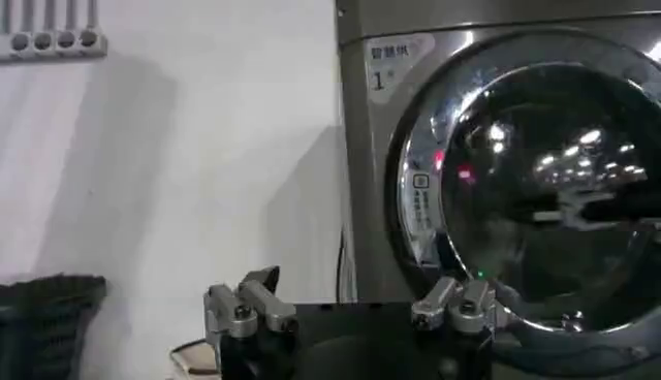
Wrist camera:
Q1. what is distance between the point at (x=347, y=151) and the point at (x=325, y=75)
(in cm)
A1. 96

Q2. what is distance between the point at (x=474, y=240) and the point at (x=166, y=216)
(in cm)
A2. 124

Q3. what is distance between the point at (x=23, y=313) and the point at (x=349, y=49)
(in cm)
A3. 122

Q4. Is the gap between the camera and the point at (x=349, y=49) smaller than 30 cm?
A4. No

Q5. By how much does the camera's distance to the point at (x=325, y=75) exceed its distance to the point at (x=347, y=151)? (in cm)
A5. 85

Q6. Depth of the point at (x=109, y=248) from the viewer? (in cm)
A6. 139

